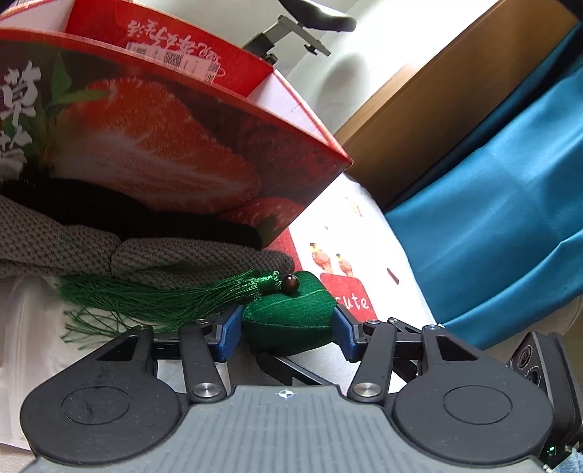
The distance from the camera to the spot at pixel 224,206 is 189 mm.
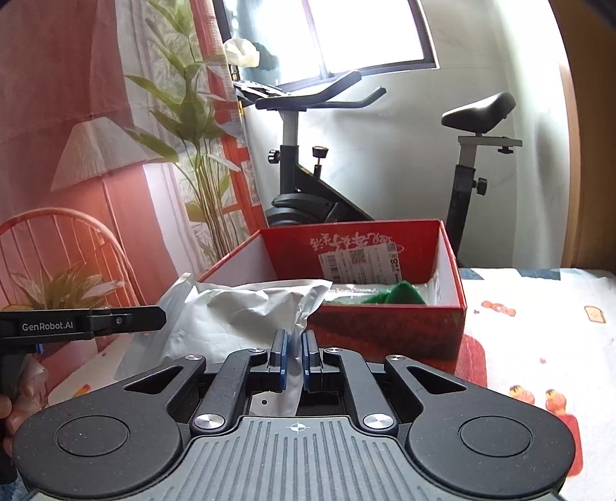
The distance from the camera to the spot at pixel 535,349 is 273 mm.
